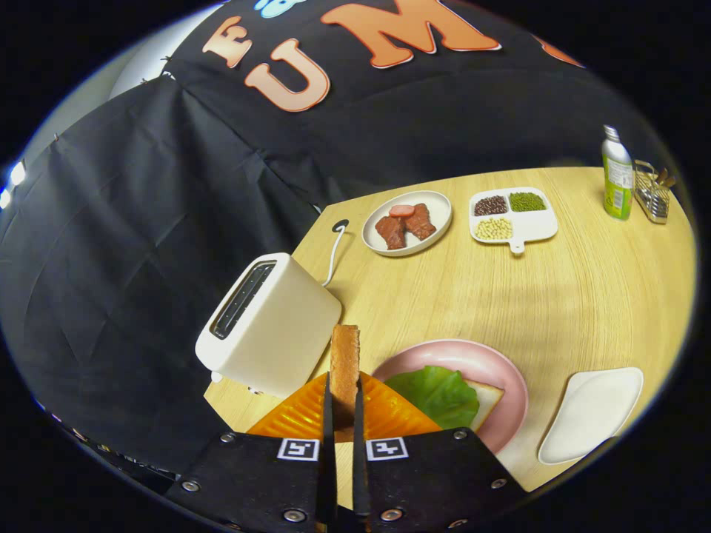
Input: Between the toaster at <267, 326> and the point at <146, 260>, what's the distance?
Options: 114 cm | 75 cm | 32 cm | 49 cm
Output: 75 cm
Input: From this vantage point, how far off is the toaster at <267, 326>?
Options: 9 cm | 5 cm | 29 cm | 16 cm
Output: 29 cm
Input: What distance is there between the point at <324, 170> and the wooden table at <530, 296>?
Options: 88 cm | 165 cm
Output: 88 cm
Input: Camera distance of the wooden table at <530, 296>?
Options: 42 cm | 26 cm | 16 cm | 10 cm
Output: 26 cm
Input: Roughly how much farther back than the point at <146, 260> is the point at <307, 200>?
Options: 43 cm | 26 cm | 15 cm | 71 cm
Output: 43 cm
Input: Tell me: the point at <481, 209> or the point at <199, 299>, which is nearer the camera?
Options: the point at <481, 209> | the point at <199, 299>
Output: the point at <481, 209>
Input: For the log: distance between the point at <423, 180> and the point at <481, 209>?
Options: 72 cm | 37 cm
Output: 37 cm
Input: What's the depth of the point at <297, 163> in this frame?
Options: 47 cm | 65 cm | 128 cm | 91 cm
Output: 91 cm
